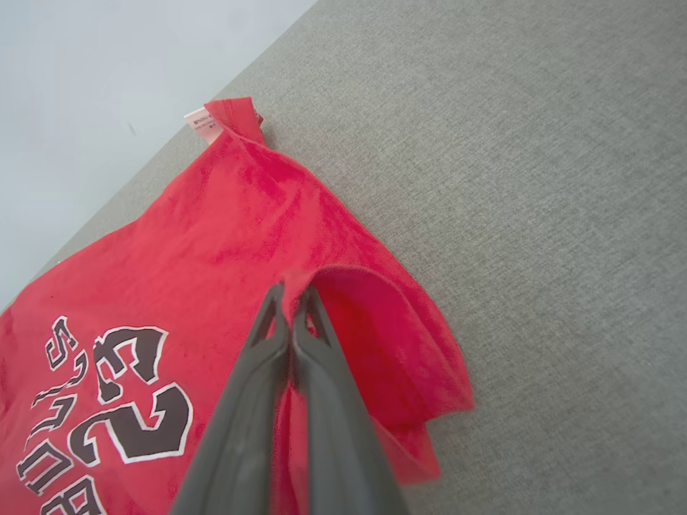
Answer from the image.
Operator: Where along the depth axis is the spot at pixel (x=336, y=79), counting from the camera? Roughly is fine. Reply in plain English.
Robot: From where the picture was taken, the spot at pixel (x=336, y=79) is about 254 millimeters away.
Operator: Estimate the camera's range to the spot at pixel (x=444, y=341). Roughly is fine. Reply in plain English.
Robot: In this image, the depth of the spot at pixel (x=444, y=341) is roughly 135 millimeters.
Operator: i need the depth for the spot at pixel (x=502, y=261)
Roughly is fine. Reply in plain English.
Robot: The spot at pixel (x=502, y=261) has a depth from the camera of 145 millimeters.
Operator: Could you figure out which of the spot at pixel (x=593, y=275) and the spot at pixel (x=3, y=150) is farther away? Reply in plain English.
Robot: Given the spot at pixel (x=593, y=275) and the spot at pixel (x=3, y=150), the farther one from the lens is the spot at pixel (x=3, y=150).
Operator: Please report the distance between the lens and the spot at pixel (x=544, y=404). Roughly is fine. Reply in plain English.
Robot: From the viewpoint of this photo, the spot at pixel (x=544, y=404) is 120 millimeters away.
